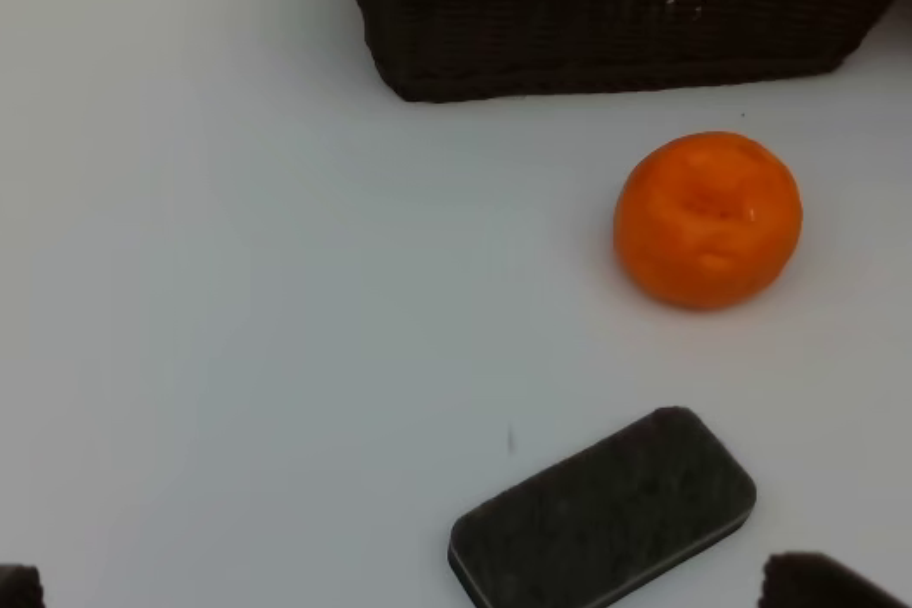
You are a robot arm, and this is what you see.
<question>To spot the orange at (707, 220) near the beginning of an edge-to-edge sweep of the photo, should the sweep begin at the left or right edge?
A) right B) left</question>
<answer>A</answer>
<question>Tapping the eraser at (601, 525) on its right edge sends it which way, away from the centre or toward the centre of the image?
A) away from the centre B) toward the centre</question>
<answer>B</answer>
